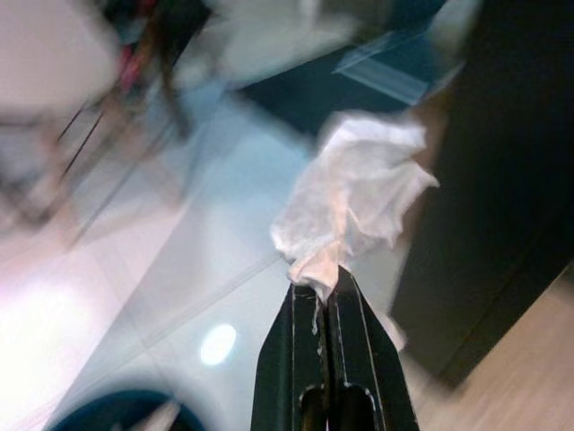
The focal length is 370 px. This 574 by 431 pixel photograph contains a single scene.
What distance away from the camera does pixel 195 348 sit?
2.836 feet

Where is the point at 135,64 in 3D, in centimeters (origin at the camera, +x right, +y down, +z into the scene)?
(-38.6, -37.6, 91.1)

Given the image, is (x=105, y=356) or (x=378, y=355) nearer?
(x=378, y=355)

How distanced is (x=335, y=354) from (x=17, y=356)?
1094 millimetres

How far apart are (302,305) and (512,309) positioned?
1.788 feet

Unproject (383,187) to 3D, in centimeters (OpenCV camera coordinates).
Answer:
(3.1, -0.9, 12.1)

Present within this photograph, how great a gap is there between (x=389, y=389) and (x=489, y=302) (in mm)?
558

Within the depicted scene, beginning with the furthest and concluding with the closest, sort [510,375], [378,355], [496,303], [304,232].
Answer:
[510,375] → [496,303] → [304,232] → [378,355]

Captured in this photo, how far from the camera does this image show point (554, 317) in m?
0.86

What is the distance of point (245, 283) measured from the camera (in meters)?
0.97

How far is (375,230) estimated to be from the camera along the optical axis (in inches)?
4.62

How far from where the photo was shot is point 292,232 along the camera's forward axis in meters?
0.11

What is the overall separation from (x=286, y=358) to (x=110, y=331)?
982 mm

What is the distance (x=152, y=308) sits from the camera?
940 millimetres

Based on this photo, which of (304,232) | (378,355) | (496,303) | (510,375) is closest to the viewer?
(378,355)

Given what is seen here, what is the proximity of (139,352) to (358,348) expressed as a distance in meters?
0.93

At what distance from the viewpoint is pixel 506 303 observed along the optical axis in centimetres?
51.4

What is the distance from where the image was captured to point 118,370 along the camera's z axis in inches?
33.15

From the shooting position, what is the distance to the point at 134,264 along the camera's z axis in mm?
1034

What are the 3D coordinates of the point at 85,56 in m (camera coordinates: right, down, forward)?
(-0.457, -0.354, 0.813)

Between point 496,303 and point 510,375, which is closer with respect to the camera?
point 496,303
